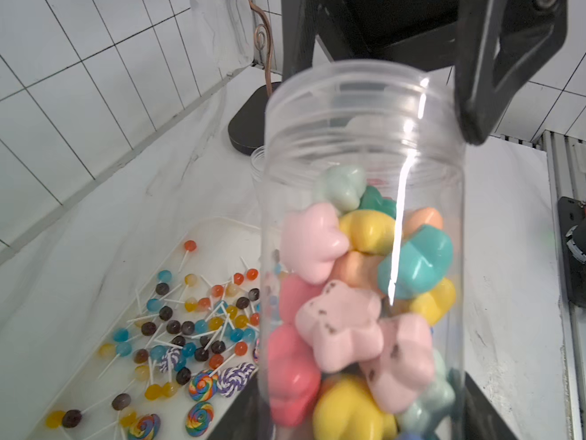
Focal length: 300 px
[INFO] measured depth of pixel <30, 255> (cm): 46.7
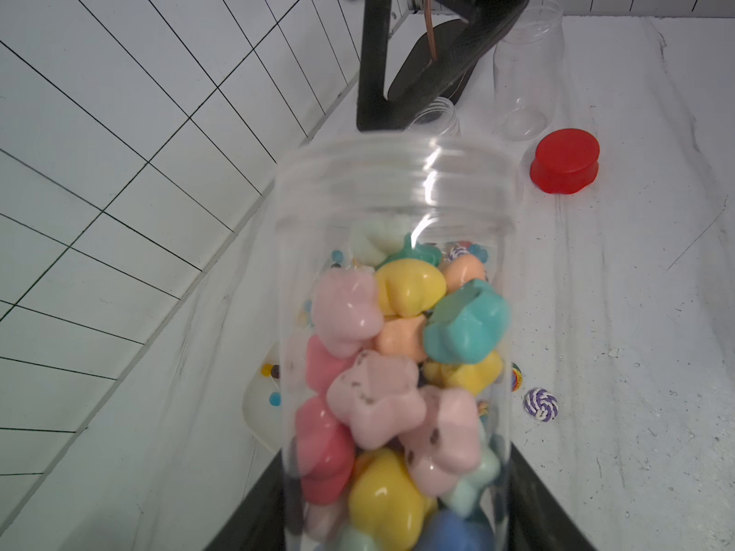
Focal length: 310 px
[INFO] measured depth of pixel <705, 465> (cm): 20.6
